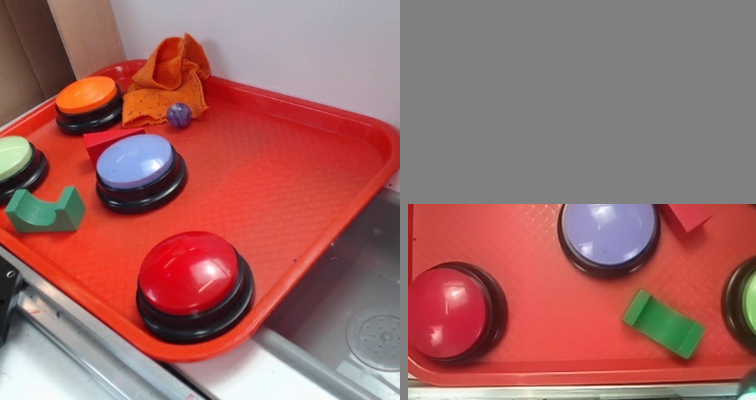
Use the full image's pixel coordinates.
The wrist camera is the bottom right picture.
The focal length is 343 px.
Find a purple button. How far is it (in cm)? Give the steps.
Pixel: (607, 226)
Edge pixels: (558, 226), (659, 226)
Size in pixels = 659 − 558 = 101 px
Physical size ≈ 8.1 cm
Depth = focal length × physical size / size in pixels = 343 × 8.1 / 101 = 27.5 cm
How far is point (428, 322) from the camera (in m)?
0.26
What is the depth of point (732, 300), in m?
0.28
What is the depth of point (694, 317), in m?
0.29
